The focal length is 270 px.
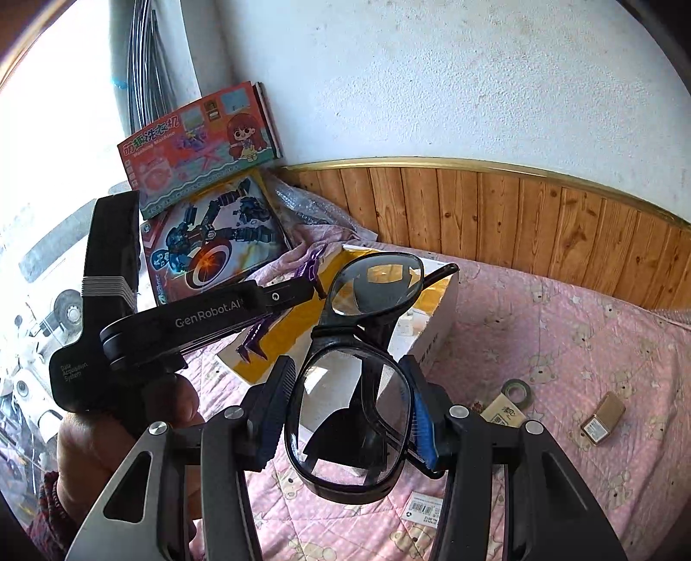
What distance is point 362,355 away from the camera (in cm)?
10.8

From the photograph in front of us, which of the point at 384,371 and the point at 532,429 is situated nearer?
the point at 532,429

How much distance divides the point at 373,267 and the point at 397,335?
1.019 ft

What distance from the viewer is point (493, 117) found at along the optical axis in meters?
0.36

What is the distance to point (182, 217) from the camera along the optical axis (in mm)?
677

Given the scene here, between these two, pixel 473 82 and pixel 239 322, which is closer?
pixel 239 322

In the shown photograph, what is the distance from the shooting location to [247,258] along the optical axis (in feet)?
2.25

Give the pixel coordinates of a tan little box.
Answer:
[602,424]

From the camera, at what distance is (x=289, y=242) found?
0.72 metres

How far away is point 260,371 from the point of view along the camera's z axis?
39.4 cm

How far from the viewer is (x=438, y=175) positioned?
51.1cm

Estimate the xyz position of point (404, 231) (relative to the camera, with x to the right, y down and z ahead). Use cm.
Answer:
(15.2, -15.7, 66.4)

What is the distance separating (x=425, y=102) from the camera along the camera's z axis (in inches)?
16.61

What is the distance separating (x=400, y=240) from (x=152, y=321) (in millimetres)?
657

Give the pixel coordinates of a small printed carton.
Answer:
(501, 411)

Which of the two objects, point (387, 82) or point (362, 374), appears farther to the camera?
point (387, 82)

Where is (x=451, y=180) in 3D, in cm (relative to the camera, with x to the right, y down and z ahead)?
(22.5, -23.9, 49.7)

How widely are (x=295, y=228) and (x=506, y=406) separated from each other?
693mm

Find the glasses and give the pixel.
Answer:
(350, 414)

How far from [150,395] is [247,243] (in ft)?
2.12
